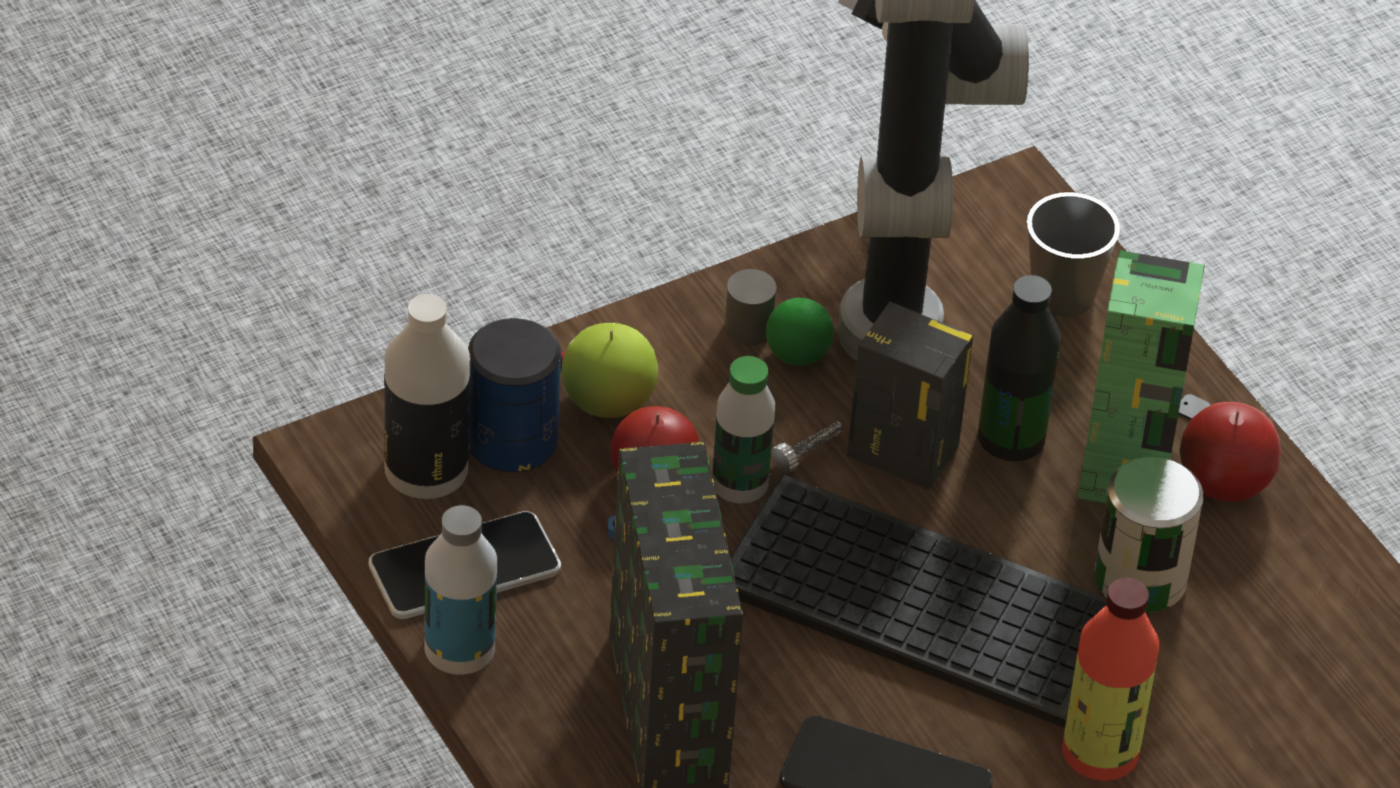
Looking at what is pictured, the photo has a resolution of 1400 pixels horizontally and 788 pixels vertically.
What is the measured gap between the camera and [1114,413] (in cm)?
366.0

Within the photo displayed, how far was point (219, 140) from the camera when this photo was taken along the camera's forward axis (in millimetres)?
4842

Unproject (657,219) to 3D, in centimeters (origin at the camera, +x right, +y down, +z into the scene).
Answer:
(-4.4, -18.1, 479.2)

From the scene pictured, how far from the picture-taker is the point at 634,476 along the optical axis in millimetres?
3440

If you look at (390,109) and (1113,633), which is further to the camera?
(390,109)

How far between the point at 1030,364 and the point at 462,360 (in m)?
0.45

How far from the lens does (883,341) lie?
366.6 centimetres

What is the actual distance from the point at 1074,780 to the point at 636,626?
36.7 centimetres

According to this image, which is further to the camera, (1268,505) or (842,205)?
(842,205)

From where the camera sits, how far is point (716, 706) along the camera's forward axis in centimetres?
342.5

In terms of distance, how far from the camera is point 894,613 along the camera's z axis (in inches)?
142.79

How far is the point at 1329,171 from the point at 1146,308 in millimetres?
1355

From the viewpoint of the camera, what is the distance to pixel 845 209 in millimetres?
4816

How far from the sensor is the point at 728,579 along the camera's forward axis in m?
3.38

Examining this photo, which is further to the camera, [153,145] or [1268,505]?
[153,145]

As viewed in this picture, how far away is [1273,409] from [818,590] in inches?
44.38

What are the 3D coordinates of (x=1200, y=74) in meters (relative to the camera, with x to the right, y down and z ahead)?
(0.539, -0.344, 4.985)

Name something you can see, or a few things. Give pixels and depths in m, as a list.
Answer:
- bottle [744,433]: 3.658 m
- bolt [791,454]: 3.728 m
